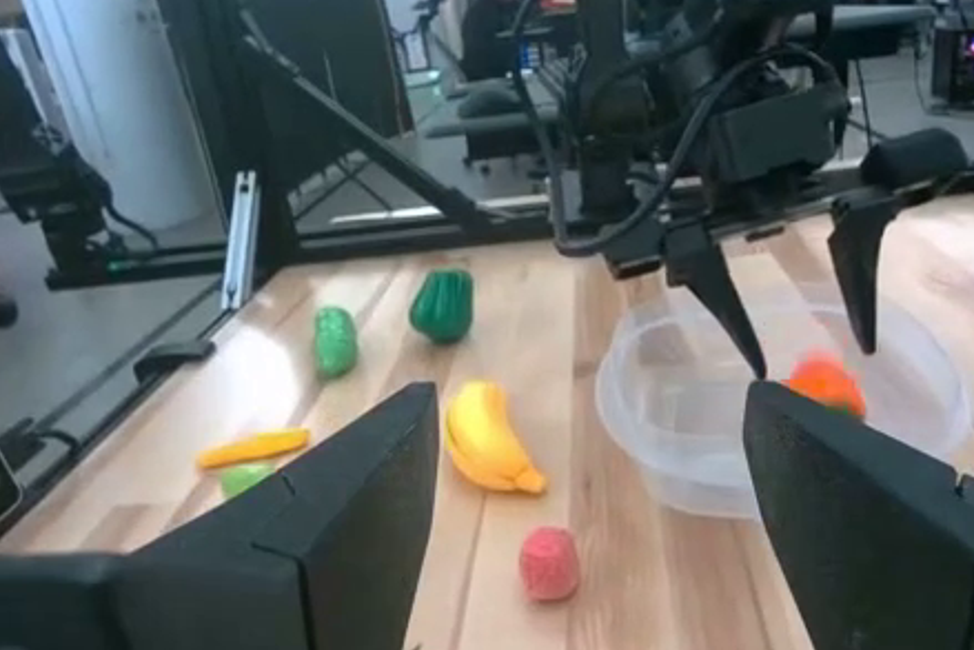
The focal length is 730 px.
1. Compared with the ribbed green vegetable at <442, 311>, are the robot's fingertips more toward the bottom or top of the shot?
Bottom
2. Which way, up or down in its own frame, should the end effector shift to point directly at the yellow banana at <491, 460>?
down
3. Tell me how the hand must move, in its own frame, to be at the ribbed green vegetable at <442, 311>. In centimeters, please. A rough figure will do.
left 7, then down 15, then forward 40
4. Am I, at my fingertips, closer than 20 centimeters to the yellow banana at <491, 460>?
Nope
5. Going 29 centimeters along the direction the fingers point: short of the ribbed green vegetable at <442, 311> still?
Yep
